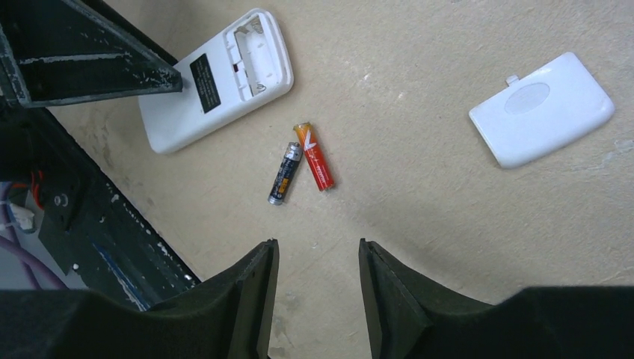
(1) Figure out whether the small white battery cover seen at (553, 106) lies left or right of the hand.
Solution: Right
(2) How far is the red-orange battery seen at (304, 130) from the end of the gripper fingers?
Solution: 3.0 inches
